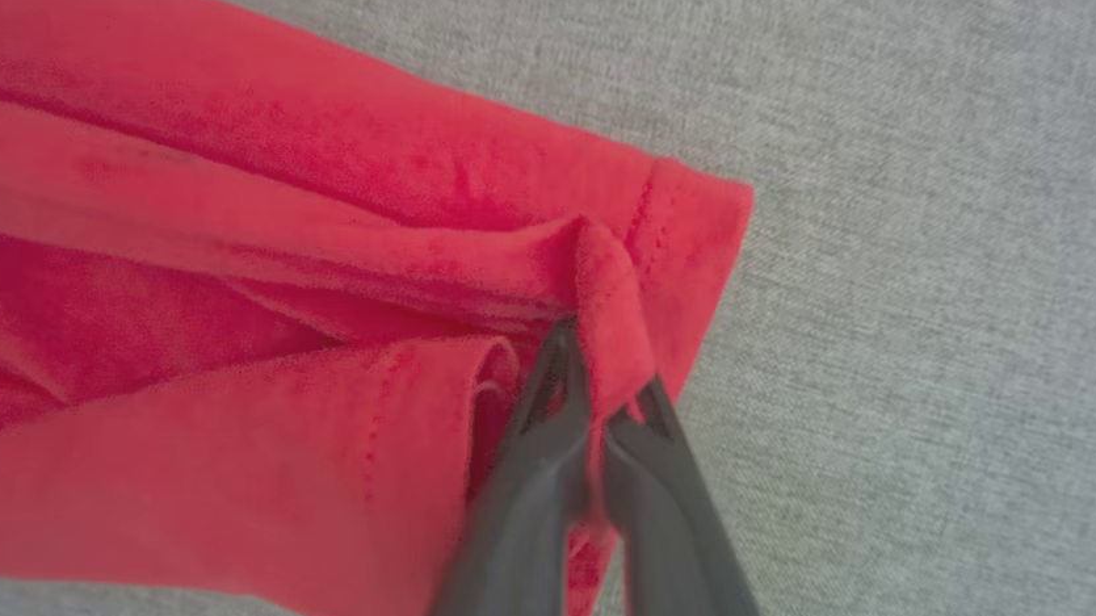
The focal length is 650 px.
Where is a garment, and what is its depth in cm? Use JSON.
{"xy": [163, 267], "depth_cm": 11.8}
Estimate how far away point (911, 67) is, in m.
0.13
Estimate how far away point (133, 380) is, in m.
0.12
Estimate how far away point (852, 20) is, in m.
0.13
